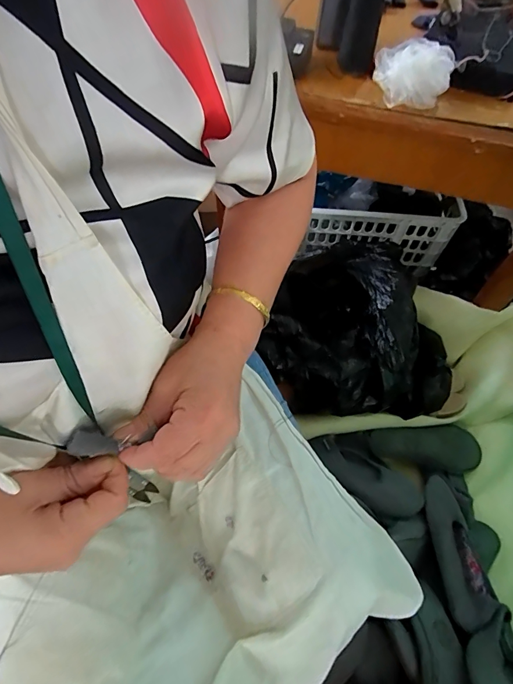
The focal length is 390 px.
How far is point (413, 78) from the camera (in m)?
0.499
